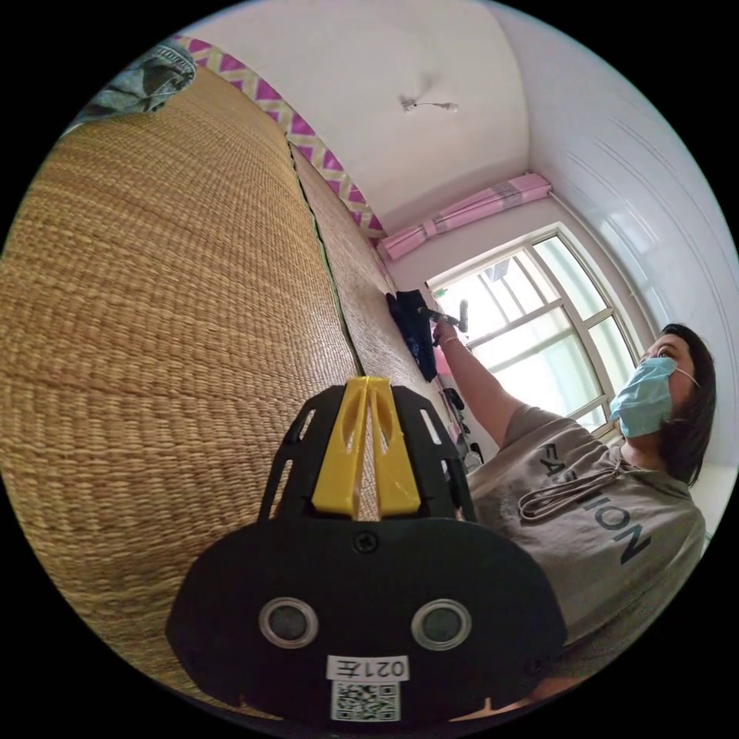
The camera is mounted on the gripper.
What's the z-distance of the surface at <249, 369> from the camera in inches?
It's about 6.3 inches away.
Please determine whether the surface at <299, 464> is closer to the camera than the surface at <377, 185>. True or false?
true
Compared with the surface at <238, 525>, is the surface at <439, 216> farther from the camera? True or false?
true
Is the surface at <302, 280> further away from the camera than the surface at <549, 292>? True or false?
false
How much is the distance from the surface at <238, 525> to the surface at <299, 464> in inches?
About 3.2 inches apart.
